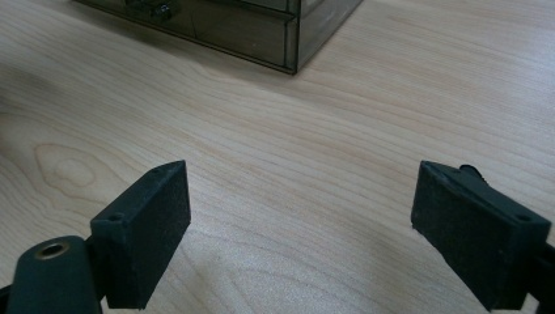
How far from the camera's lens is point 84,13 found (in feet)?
0.780

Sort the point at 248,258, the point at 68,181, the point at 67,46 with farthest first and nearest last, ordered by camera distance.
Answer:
the point at 67,46, the point at 68,181, the point at 248,258

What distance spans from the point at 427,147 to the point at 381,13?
5.56 inches

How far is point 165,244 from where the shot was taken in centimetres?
7.7

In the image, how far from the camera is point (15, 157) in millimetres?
144

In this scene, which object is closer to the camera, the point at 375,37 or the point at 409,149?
the point at 409,149

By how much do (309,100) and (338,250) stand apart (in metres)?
0.089

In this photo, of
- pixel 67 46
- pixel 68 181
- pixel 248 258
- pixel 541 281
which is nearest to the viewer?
pixel 541 281

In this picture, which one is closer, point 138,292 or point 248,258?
point 138,292

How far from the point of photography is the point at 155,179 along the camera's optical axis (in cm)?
7.7

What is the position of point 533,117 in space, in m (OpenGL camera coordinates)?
(0.142, 0.022, -0.156)

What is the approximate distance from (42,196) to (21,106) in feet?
0.247

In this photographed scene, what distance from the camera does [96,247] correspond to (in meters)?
0.060

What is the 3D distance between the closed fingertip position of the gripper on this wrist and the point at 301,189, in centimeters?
2.0

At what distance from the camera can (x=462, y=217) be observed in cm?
7.2

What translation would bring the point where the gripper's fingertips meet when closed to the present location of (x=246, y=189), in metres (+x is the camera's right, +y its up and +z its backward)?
(-0.023, -0.008, -0.018)

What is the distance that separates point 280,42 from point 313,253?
0.118 m

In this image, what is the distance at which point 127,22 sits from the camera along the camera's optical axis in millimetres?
227

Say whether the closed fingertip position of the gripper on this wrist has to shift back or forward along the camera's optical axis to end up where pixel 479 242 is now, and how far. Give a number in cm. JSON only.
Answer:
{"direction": "back", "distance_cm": 4.5}

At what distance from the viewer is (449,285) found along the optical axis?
0.104m

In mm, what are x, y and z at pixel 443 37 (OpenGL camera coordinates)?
(122, 88, -208)

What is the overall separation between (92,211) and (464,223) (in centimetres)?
14.0

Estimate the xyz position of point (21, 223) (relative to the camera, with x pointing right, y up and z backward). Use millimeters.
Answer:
(-110, -29, -121)

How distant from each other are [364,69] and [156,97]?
0.432 feet

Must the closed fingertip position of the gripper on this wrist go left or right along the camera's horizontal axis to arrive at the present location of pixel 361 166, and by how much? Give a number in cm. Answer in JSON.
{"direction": "right", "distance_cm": 3.2}

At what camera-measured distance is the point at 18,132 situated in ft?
0.507

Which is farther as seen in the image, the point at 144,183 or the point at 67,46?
the point at 67,46
